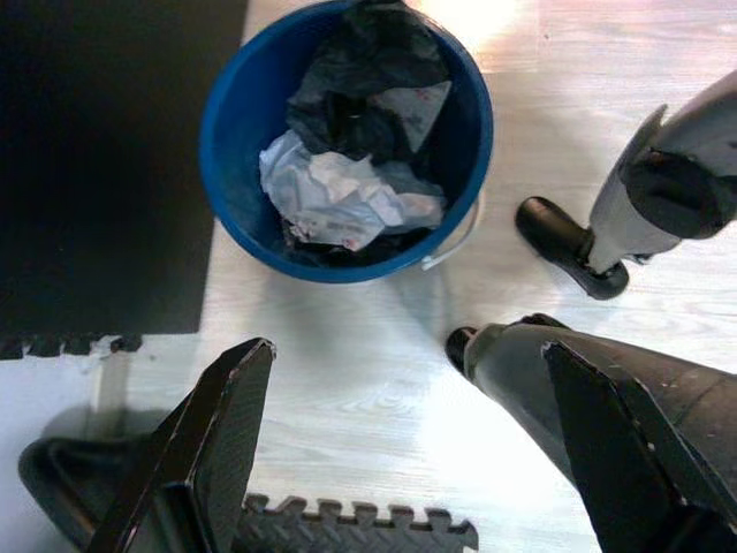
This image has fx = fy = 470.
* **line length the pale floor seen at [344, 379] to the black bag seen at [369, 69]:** 0.412 m
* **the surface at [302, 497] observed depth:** 0.661 m
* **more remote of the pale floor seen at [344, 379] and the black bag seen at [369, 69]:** the pale floor
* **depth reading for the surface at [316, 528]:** 0.646 m
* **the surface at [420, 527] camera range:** 0.648 m
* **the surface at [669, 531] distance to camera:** 0.066 m
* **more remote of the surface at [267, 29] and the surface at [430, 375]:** the surface at [430, 375]
